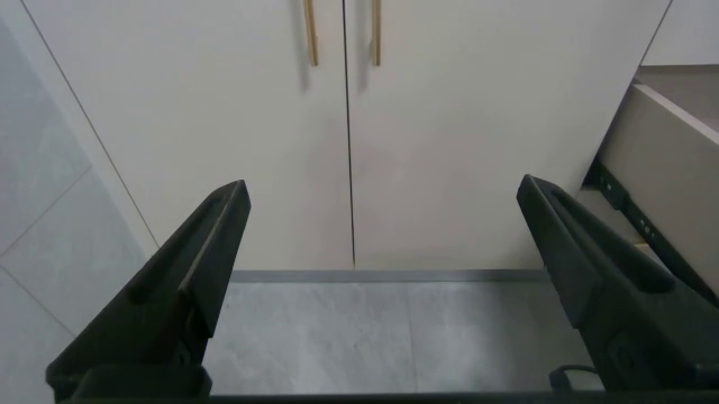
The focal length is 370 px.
The distance from the cabinet doors at [336, 124] to the point at [179, 214] is 13.9 inches.
In the real scene, the point at [146, 181] and the point at [472, 24] are separated by 22.5 inches, point to point.
The cabinet doors at [336, 124] appear at a camera distance of 21.9 inches.
The distance from the camera to the point at [146, 181] comes out to 24.9 inches.
Of the point at [472, 24] and the point at [179, 214], the one sitting further away is the point at [179, 214].
The distance from the camera to the point at [510, 185] comes out to 24.7 inches.
